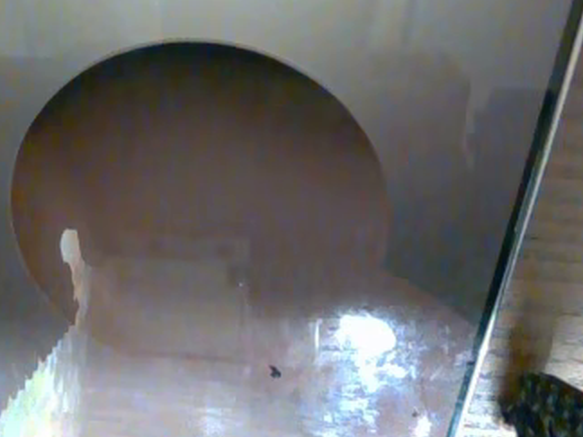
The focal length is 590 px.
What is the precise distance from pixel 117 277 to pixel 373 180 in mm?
37

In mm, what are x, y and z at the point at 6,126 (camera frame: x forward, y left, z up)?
(67, 34, 11)

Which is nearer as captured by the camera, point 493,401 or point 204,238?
point 204,238

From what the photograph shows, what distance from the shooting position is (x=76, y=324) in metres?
0.083

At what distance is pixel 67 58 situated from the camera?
0.210 ft

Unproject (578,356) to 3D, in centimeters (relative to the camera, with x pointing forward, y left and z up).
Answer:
(9.7, -4.5, -2.2)

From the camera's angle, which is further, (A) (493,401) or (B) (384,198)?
(A) (493,401)

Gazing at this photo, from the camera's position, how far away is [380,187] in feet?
0.248

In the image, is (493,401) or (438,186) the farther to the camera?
(493,401)

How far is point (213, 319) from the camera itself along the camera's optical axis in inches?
3.31

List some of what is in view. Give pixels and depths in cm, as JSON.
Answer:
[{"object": "phone", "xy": [198, 234], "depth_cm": 7.7}]

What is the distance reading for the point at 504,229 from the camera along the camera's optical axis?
0.262 feet

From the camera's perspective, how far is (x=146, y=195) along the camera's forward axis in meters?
0.074

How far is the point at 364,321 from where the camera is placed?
0.086 meters

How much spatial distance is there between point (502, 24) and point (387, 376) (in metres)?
0.053

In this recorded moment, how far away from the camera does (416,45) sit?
0.067 meters

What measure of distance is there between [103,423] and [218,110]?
57 millimetres

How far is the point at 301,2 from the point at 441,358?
5.7 centimetres
